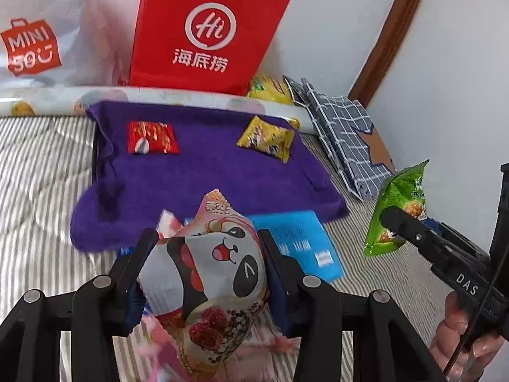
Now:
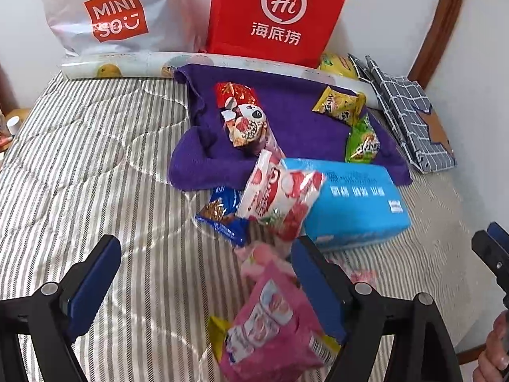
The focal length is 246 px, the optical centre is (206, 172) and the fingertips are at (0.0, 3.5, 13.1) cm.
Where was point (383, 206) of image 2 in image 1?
[307, 262]
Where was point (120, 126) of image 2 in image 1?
[28, 176]
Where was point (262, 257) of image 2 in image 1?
[159, 337]
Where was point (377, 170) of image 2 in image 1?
[304, 216]
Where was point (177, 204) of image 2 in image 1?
[82, 267]
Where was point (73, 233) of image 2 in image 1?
out of view
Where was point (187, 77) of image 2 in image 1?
[96, 118]
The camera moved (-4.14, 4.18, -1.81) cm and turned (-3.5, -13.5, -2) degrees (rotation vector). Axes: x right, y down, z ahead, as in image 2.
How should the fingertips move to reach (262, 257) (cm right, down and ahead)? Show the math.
Same point in image 1: (159, 337)
Lens distortion: too large to triangulate
Depth by eye ≈ 16.7 cm
Right of the camera ≈ 4.0 cm
Down from the camera ≈ 6.1 cm
From the fingertips = (right, down, depth) − fingertips = (4.0, 6.1, 16.7) − (0.0, 3.5, 13.1) = (4.0, 2.6, 3.6) cm
Between the fingers? no
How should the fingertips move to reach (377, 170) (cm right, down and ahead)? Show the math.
Same point in image 1: (304, 216)
Lens distortion: too large to triangulate
Depth by eye ≈ 23.6 cm
Right of the camera ≈ 20.0 cm
Down from the camera ≈ -0.2 cm
From the fingertips = (right, down, depth) − fingertips = (20.0, -0.2, 23.6) − (0.0, 3.5, 13.1) = (20.0, -3.7, 10.5) cm
Between the fingers? no
